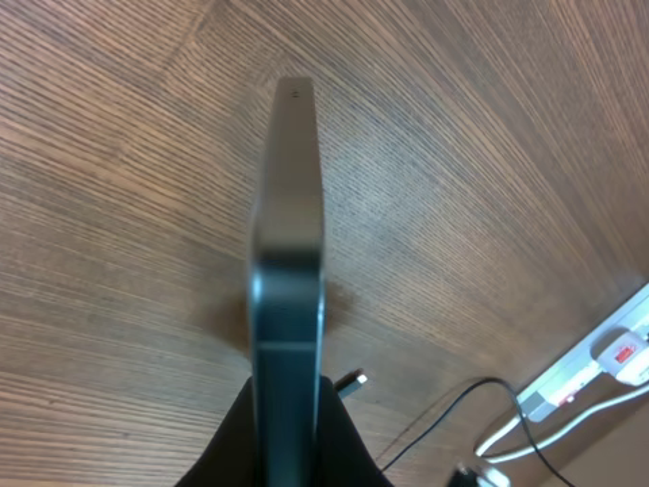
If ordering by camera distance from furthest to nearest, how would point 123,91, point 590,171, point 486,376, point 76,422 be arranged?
point 486,376, point 590,171, point 76,422, point 123,91

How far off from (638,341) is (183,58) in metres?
0.524

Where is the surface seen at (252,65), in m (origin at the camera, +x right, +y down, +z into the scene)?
(-0.032, -0.079, 0.193)

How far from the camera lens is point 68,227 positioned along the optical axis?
0.646 ft

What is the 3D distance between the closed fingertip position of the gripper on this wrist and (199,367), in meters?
0.211

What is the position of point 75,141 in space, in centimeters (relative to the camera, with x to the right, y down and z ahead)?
(-10.6, -4.3, 17.8)

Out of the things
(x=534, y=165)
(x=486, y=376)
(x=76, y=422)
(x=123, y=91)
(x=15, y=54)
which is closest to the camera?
(x=15, y=54)

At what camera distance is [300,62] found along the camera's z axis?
0.202m

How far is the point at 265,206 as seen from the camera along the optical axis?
0.056 m

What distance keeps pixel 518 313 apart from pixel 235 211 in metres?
0.312

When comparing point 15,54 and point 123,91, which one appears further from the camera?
point 123,91

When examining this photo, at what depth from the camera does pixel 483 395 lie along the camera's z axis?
503mm

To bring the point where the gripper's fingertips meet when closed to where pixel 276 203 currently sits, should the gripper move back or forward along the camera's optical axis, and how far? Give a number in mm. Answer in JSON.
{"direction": "back", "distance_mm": 38}

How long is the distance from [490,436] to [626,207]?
1.106ft

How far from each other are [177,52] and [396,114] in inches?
4.67

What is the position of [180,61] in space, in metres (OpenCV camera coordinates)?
(-0.061, -0.076, 0.179)

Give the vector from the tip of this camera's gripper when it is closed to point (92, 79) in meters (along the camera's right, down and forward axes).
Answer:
(-0.085, -0.100, 0.073)

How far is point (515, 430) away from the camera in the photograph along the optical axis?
0.613m

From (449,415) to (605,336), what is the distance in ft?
0.633

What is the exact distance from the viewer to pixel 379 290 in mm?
319

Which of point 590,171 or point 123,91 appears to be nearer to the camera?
point 123,91

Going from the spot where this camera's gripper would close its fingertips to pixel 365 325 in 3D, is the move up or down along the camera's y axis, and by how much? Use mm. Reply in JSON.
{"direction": "down", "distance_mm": 28}

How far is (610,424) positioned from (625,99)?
0.695m

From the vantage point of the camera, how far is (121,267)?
0.722 feet

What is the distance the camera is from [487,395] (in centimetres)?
50.7

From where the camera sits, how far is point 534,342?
1.570ft

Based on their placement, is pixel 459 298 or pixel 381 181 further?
pixel 459 298
